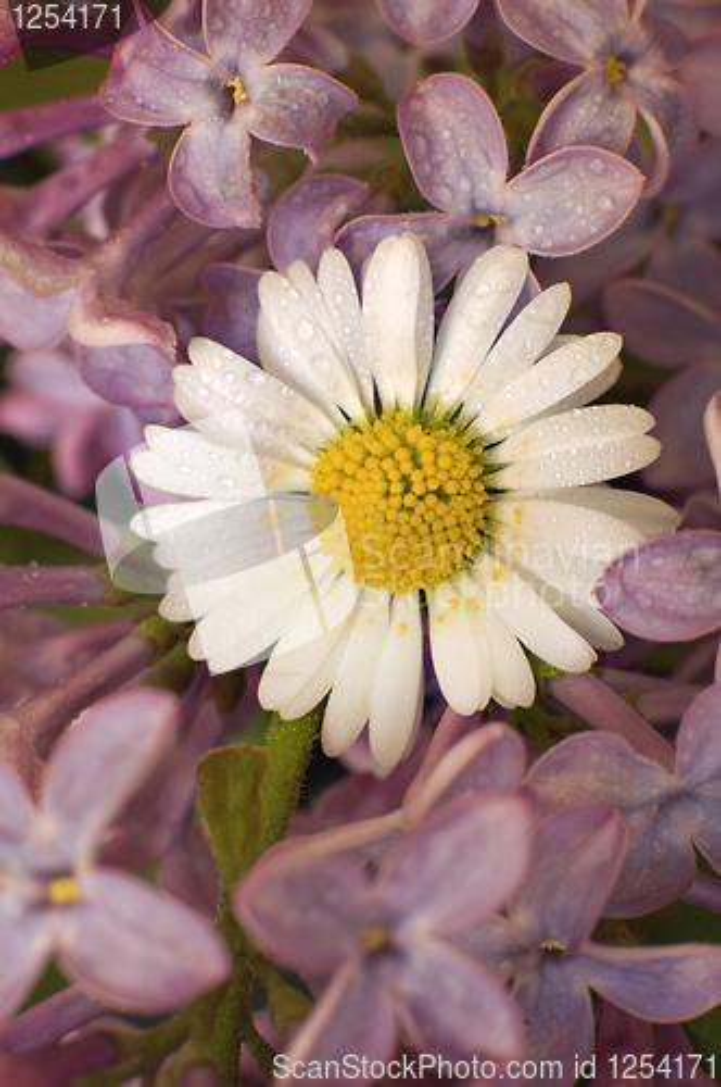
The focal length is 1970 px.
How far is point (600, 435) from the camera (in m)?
0.09
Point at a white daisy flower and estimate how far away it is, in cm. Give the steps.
Position in the image: (398, 492)
Endpoints: (163, 609), (615, 375)
Span in the image = sqrt((615 - 163)^2 + (609 - 375)^2) = 509 px
Actual span ≈ 2.4 cm
Depth = focal length * actual span / span in the image = 1970 * 2.4 / 509 = 9.3 cm
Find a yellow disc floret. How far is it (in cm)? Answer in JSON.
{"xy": [405, 498], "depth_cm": 9.3}
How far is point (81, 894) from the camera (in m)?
0.07
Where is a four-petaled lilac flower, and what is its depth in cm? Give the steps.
Position in the image: (483, 188)
Endpoints: (413, 175), (633, 205)
Span in the image = sqrt((633 - 413)^2 + (205 - 175)^2) = 222 px
Actual span ≈ 1.0 cm
Depth = focal length * actual span / span in the image = 1970 * 1.0 / 222 = 8.9 cm
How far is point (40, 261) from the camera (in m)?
0.09
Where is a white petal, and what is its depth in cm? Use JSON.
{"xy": [398, 683], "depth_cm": 9.2}
